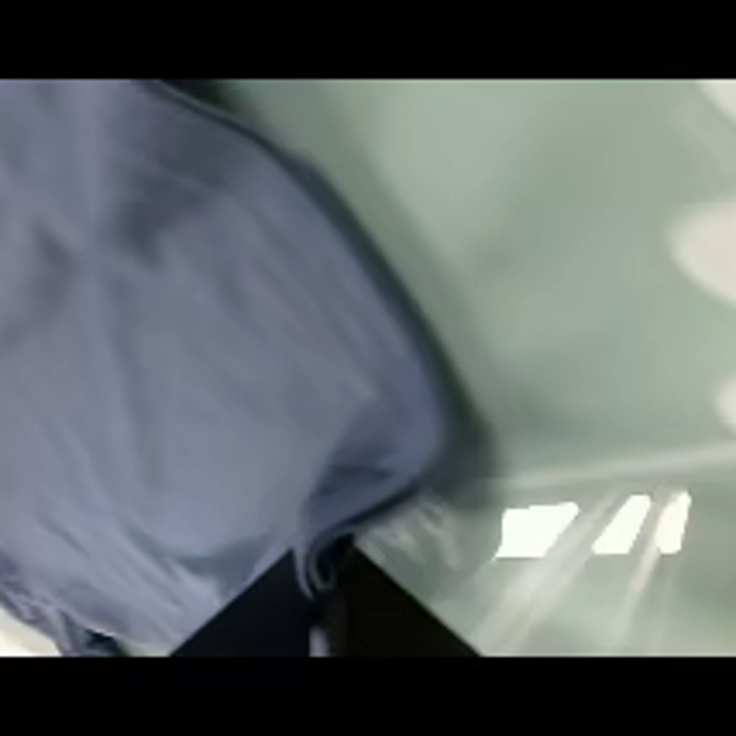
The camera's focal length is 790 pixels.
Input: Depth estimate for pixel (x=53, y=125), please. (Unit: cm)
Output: 18.0 centimetres.
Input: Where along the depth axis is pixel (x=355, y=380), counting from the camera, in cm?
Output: 17.2 centimetres.
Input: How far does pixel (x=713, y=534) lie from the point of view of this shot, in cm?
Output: 14.1 centimetres.
